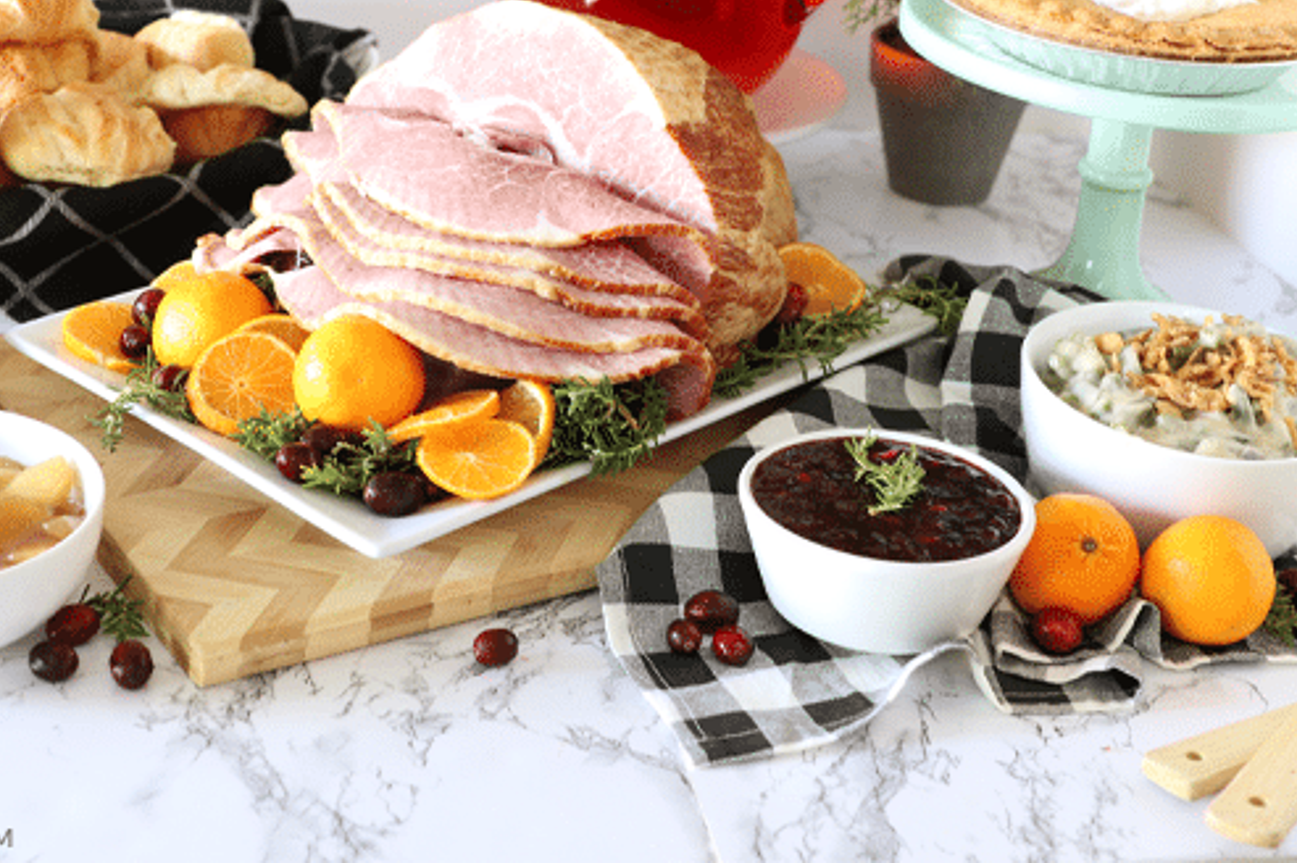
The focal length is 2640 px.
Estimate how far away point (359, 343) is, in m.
1.215
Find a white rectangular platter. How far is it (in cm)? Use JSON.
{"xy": [435, 514], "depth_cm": 118.5}
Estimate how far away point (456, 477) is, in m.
1.193
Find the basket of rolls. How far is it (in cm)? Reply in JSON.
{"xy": [17, 130], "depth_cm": 139.8}
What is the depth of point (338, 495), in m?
1.197
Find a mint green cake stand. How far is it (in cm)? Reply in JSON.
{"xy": [1124, 130], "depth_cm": 143.4}
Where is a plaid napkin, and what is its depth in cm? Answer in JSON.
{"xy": [1001, 645], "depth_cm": 112.6}
